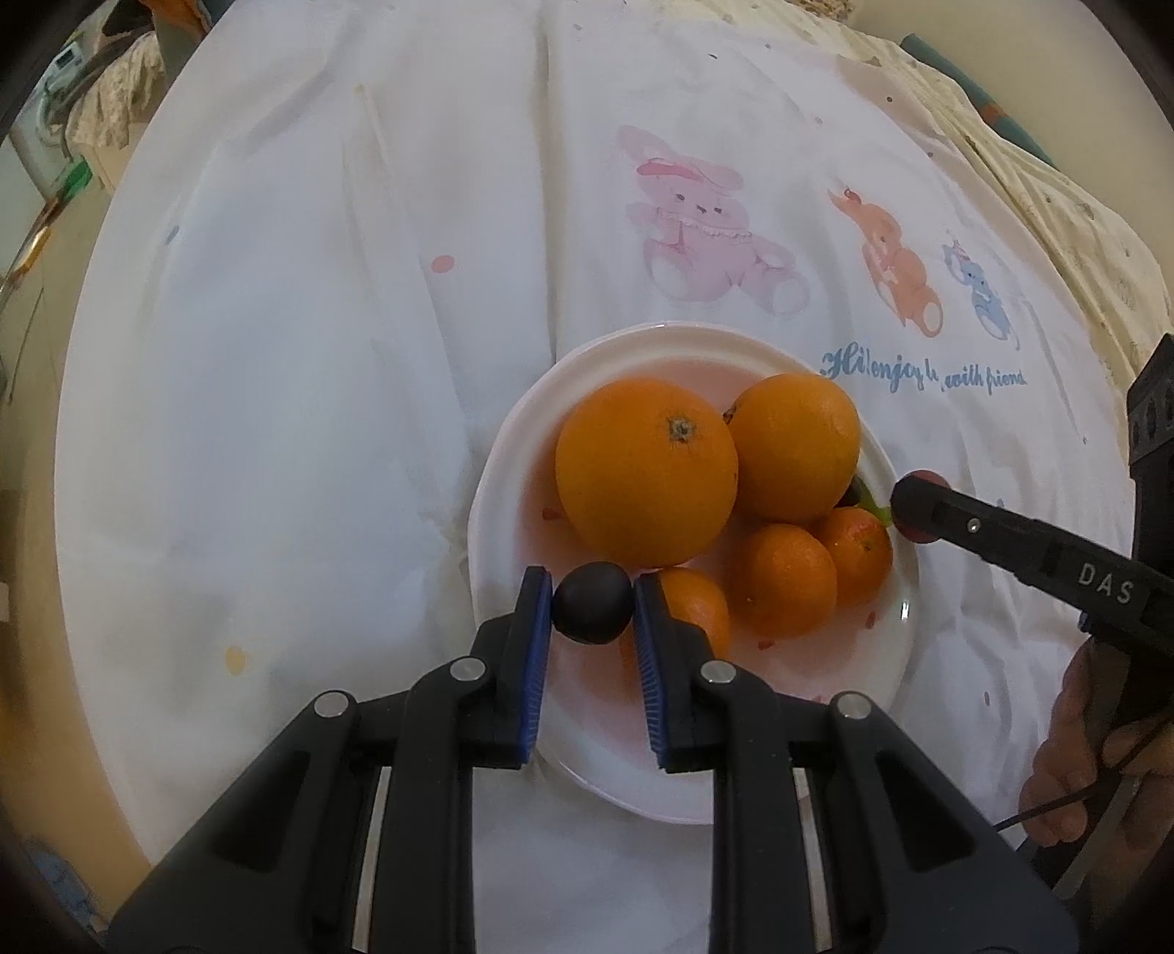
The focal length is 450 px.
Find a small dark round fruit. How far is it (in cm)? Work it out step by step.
Pixel: (593, 604)
Edges: (592, 563), (592, 645)
Span in the image = 645 - 563 = 82 px
Real span ≈ 2.2 cm
Distance = focal length * real span / span in the image = 450 * 2.2 / 82 = 12.1 cm
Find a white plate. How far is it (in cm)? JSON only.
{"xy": [673, 792], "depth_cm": 12.0}
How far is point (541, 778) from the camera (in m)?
0.128
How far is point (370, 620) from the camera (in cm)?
12.6
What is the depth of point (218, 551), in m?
0.111
